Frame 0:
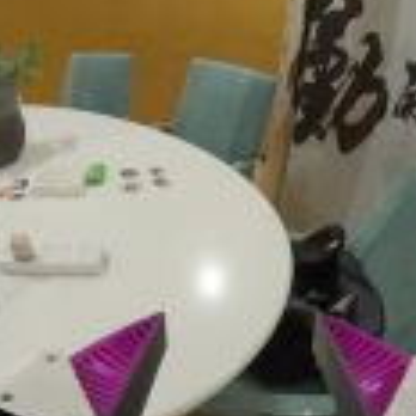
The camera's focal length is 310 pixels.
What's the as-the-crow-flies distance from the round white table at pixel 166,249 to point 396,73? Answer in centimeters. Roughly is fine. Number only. 124
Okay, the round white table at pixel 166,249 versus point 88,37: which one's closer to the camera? round white table at pixel 166,249
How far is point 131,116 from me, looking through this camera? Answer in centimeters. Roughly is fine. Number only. 297
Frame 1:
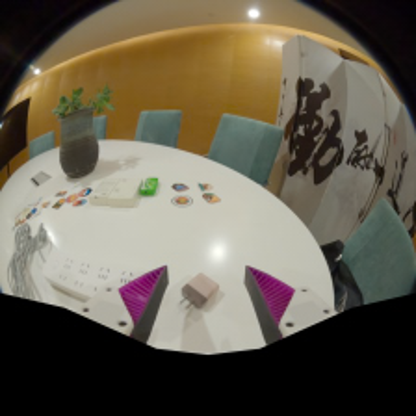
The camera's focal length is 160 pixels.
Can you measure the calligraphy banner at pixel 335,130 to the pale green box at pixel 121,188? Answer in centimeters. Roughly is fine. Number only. 129
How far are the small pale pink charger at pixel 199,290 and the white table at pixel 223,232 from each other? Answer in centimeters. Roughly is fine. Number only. 17
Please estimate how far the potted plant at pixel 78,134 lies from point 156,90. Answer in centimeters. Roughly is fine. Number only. 236
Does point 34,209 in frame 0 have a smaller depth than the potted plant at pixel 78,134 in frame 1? Nope
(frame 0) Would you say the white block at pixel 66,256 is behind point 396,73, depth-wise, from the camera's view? Nope
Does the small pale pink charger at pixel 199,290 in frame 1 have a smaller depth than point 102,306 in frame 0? Yep
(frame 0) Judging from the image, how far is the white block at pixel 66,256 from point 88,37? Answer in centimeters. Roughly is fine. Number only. 284
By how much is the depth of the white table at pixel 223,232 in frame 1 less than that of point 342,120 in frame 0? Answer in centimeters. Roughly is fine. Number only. 99
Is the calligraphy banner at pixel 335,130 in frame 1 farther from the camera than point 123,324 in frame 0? Yep
